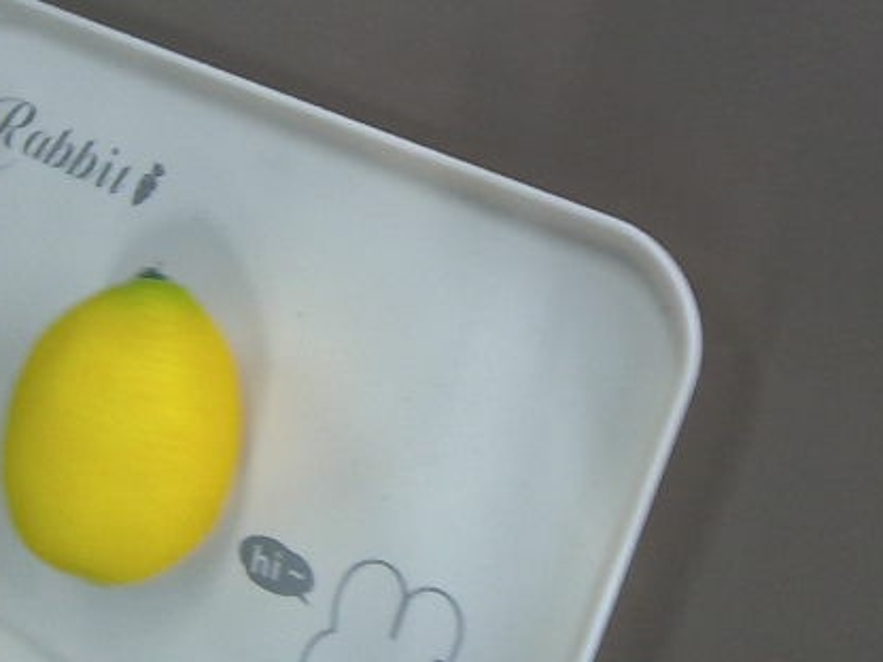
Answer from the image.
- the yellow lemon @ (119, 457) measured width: 6.7 cm
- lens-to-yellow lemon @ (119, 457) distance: 27.7 cm
